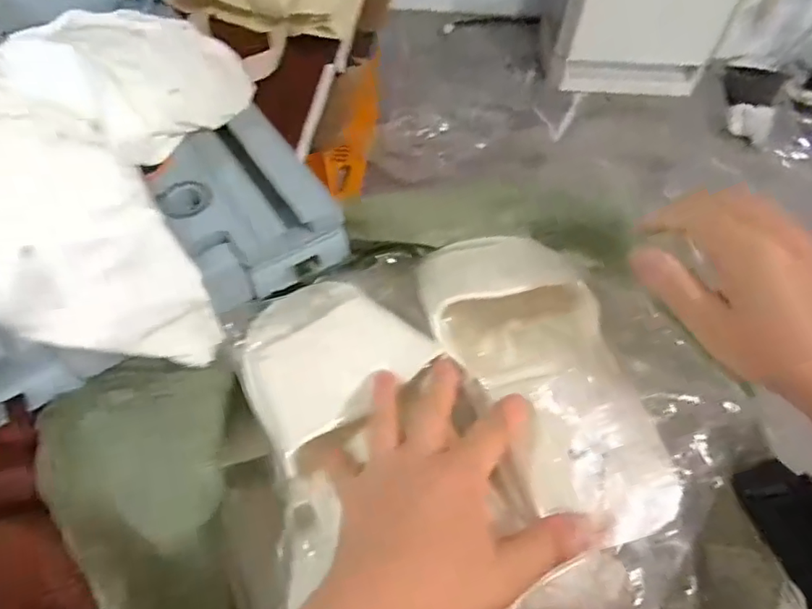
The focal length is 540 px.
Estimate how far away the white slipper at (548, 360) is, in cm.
35.0
